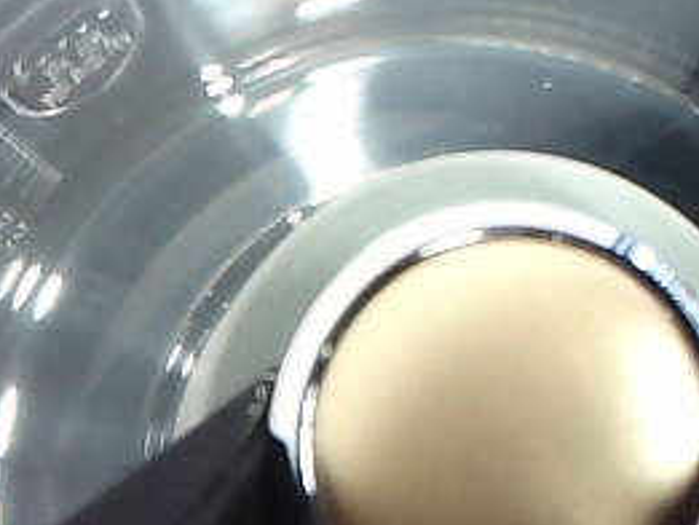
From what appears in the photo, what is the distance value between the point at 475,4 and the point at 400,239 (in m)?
0.09

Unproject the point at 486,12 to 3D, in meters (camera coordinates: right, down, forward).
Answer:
(0.021, -0.040, 0.189)

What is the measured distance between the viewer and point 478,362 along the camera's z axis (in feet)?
0.36

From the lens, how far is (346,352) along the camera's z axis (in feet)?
0.37

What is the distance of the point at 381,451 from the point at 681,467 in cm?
2.7

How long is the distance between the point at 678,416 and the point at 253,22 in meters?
0.10

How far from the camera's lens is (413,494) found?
0.361 ft

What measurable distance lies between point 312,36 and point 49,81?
0.128 feet

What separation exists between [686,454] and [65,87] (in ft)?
0.37

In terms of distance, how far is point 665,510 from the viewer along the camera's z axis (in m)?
0.11

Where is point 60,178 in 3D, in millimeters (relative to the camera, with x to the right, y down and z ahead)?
(-43, -13, 189)

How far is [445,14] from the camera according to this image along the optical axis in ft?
0.62

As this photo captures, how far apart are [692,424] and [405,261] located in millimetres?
30

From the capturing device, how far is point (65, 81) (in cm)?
18.5

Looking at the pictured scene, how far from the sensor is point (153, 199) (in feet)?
0.63

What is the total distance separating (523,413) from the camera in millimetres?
110

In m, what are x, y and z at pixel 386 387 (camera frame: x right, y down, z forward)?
(0.003, 0.011, 0.111)

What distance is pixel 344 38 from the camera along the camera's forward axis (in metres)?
0.19
